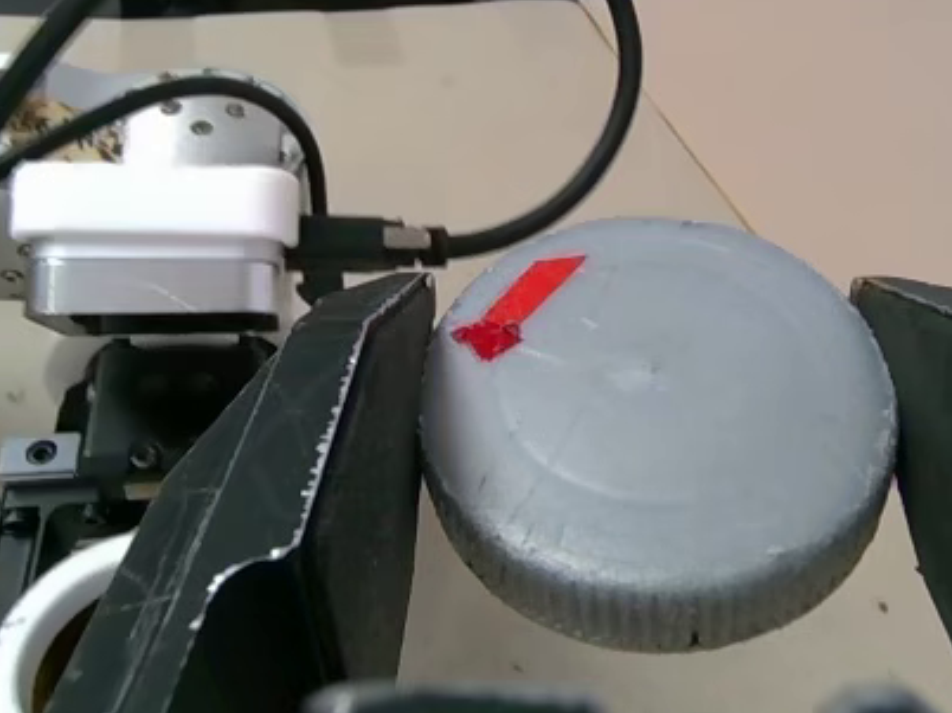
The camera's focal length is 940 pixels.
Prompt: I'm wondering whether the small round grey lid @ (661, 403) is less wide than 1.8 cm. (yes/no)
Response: no

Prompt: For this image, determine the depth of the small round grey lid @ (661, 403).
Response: 3.3 in

